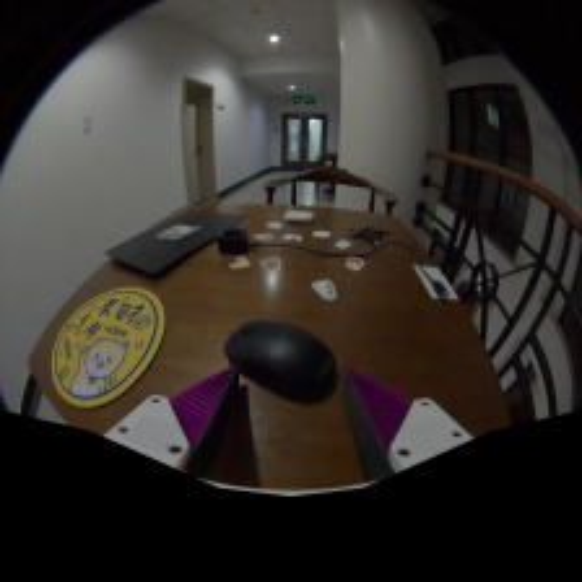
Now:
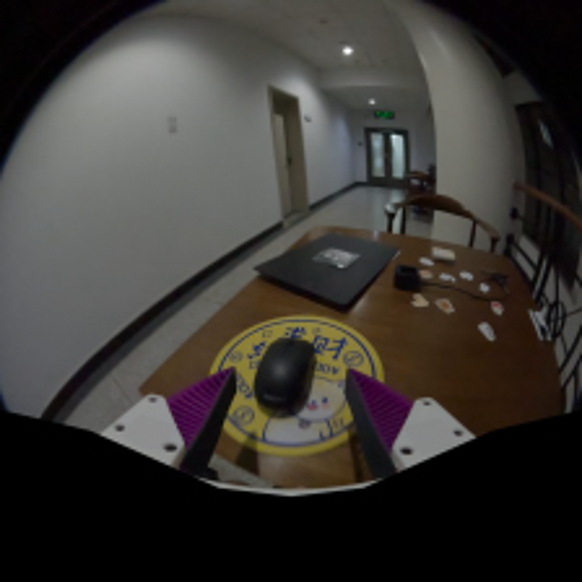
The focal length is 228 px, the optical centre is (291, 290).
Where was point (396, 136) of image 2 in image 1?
[314, 121]
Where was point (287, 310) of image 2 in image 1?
[114, 285]
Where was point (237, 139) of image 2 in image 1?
[145, 132]
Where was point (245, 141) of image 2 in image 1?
[153, 134]
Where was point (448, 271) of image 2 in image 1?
[296, 231]
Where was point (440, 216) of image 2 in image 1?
[342, 191]
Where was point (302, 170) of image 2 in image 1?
[211, 158]
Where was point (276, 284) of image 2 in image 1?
[118, 264]
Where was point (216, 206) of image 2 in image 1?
[122, 201]
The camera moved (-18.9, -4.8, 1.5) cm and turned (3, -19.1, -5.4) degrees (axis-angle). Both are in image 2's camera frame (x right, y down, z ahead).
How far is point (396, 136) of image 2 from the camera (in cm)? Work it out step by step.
Match in image 1: (314, 121)
Lens distortion: too large to triangulate
Depth by eye ≈ 469.4 cm
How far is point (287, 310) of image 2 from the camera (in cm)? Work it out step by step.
Match in image 1: (114, 285)
Lens distortion: too large to triangulate
Depth by eye ≈ 39.1 cm
